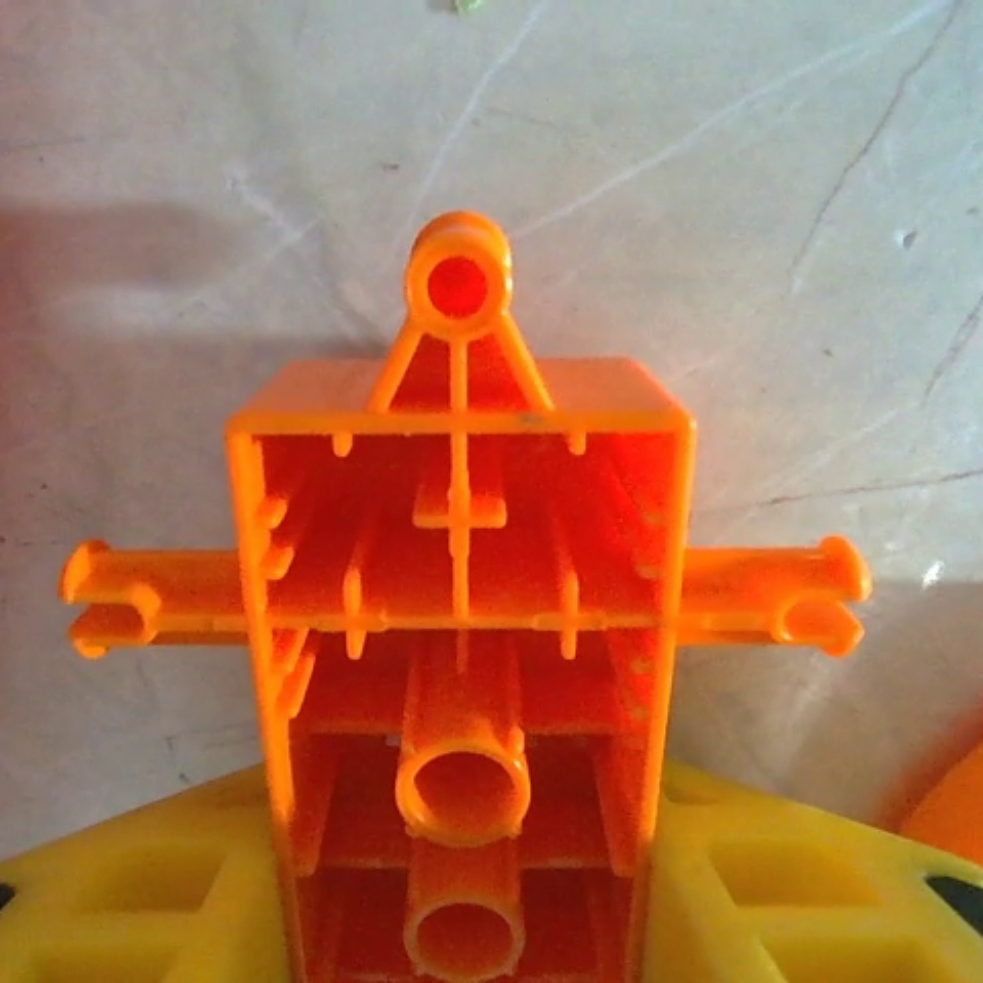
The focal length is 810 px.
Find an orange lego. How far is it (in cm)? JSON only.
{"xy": [461, 584], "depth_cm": 6.0}
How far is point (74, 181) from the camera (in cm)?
7.4
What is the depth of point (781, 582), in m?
0.063
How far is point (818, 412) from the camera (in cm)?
7.6
